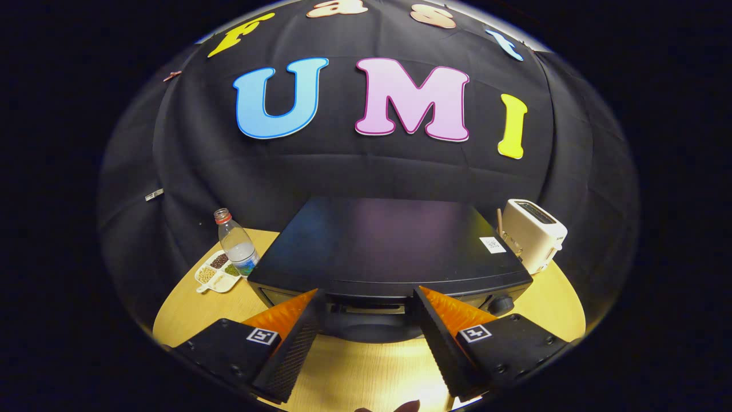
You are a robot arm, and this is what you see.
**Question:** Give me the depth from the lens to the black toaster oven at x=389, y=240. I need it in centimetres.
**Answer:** approximately 22.9 centimetres

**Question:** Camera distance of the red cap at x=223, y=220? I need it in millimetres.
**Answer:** approximately 251 millimetres

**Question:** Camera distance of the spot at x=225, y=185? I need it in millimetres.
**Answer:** approximately 530 millimetres

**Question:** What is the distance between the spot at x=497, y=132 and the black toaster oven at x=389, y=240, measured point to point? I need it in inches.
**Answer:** approximately 25.4 inches

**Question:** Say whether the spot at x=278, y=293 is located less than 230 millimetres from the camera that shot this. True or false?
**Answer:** true

